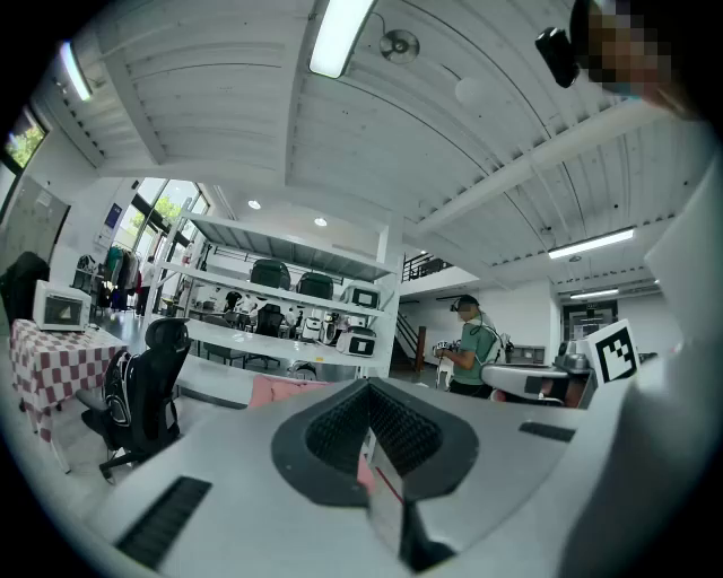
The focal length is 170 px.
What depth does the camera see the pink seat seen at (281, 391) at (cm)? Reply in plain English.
From the lens, the pink seat seen at (281, 391) is about 92.5 centimetres away.
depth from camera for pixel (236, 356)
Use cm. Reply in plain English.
Measured from the camera, pixel (236, 356) is 153.8 centimetres away.
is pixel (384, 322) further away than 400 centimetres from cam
no
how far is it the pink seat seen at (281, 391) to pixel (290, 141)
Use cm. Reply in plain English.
The vector from the pink seat seen at (281, 391) to pixel (290, 141) has a length of 205.8 centimetres.
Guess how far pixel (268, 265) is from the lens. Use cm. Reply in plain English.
From where the picture was taken, pixel (268, 265) is about 127.5 centimetres away.
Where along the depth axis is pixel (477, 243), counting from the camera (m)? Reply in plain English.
The distance from the camera to pixel (477, 243) is 2.425 metres.
